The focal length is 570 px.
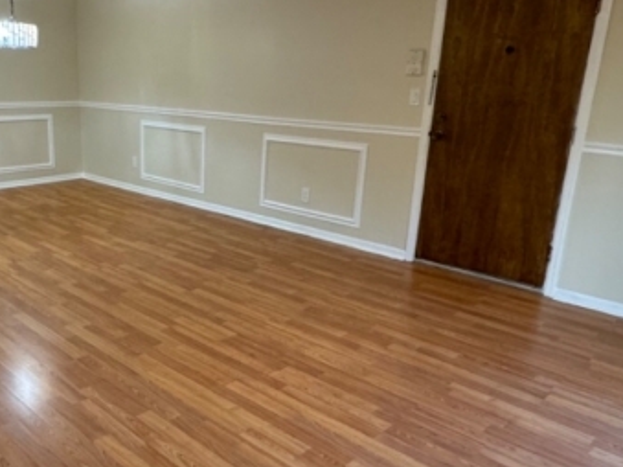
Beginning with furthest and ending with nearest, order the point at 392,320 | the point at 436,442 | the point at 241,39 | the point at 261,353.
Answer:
the point at 241,39 → the point at 392,320 → the point at 261,353 → the point at 436,442

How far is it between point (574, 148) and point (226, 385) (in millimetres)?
2555

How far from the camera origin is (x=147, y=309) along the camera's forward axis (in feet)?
10.5

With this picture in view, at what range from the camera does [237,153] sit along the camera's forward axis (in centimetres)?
534

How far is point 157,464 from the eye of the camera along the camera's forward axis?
6.35 feet

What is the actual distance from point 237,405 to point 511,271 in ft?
7.98

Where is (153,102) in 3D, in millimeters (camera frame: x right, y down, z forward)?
(-1745, -1412, 5900)

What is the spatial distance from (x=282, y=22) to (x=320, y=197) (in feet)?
4.88

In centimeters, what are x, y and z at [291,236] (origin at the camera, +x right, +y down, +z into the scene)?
(-24, 3, 499)

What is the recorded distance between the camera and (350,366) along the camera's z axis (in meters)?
2.82

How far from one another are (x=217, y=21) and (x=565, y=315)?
12.1ft

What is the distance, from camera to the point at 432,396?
2638 mm

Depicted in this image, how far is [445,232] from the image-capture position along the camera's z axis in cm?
434

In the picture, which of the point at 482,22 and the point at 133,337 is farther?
the point at 482,22

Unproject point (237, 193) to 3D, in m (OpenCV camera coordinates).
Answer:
(-0.77, -0.38, 5.44)

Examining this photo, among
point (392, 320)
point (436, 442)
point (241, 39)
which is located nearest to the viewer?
point (436, 442)

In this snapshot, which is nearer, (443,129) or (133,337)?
(133,337)

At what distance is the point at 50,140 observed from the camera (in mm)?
6402

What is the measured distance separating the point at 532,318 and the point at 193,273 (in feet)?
6.84

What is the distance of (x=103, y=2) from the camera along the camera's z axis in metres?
6.09

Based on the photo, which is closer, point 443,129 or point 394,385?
point 394,385

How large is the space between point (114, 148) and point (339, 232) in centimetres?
315

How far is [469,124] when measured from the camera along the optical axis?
410 centimetres
